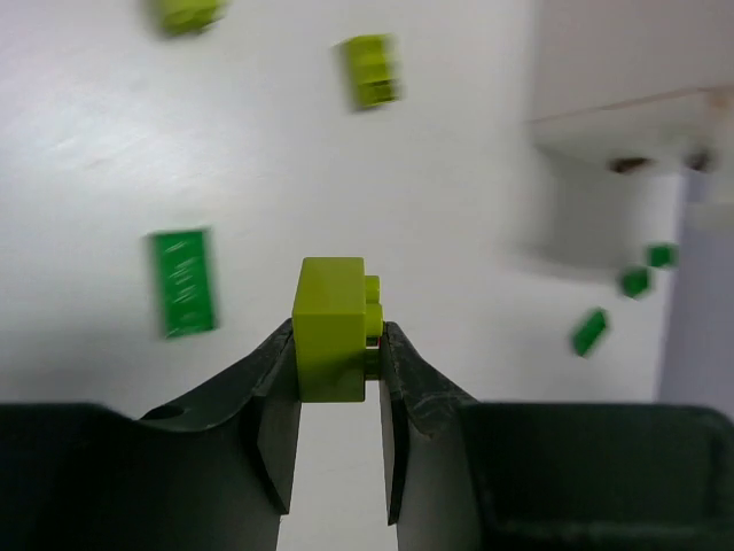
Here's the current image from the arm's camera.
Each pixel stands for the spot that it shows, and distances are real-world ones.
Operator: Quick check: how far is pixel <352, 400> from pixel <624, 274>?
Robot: Looks like 0.603 m.
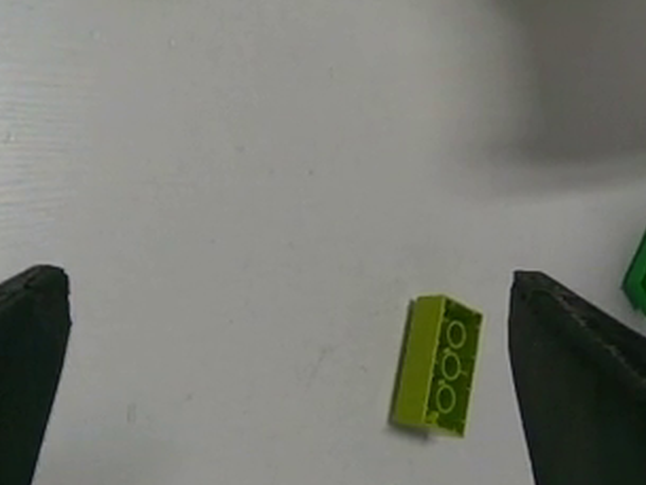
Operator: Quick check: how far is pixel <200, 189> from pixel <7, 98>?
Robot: Looks like 0.087 m.
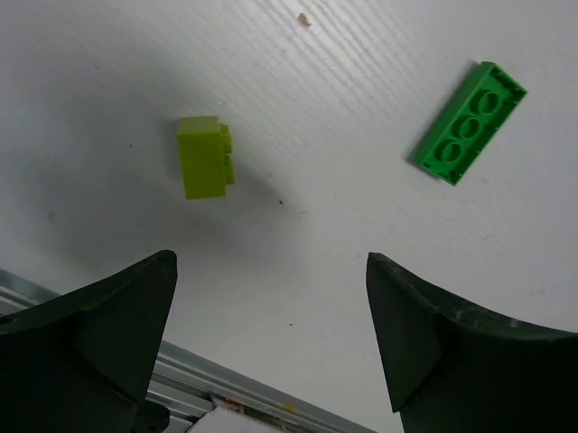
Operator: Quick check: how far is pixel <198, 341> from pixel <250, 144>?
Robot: Looks like 0.148 m.
